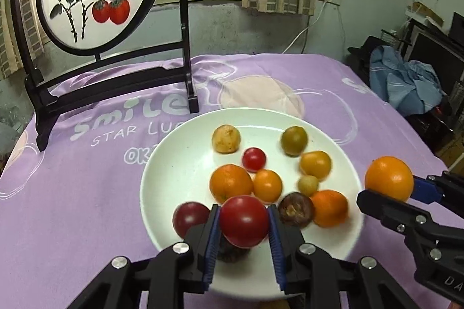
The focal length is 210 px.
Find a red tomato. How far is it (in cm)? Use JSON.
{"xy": [243, 219], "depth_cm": 10.2}
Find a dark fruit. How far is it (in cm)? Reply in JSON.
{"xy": [296, 208], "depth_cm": 19.4}
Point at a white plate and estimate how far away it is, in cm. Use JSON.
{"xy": [178, 169], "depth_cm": 24.8}
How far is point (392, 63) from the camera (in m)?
0.800
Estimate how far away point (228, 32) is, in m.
0.867
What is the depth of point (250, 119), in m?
0.302
